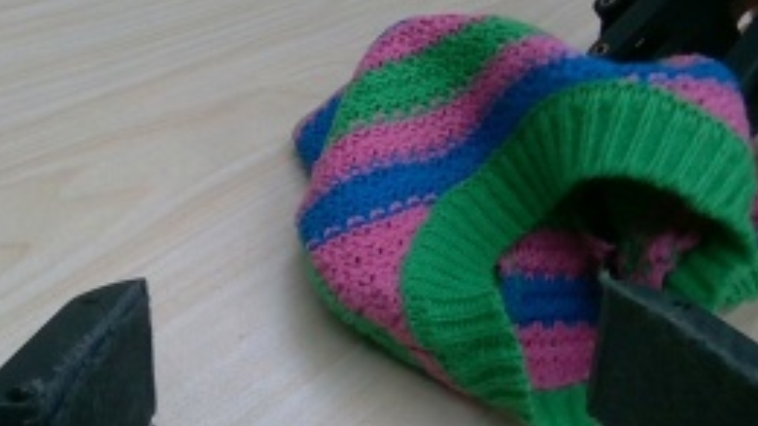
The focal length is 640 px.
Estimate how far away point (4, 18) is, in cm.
26.6
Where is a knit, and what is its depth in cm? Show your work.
Location: (526, 167)
Opposite edges: (438, 378), (607, 61)
Size in the image = √((607 - 438)² + (378 - 61)²) = 359 px
Actual size ≈ 8.7 cm
Depth = focal length · actual size / size in the image = 640 · 8.7 / 359 = 15.5 cm
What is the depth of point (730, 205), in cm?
14.6
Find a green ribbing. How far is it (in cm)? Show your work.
Location: (424, 80)
Opposite edges: (335, 120), (531, 30)
Size in the image = √((531 - 335)² + (120 - 30)²) = 216 px
Actual size ≈ 5.8 cm
Depth = focal length · actual size / size in the image = 640 · 5.8 / 216 = 17.2 cm
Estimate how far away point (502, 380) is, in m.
0.152
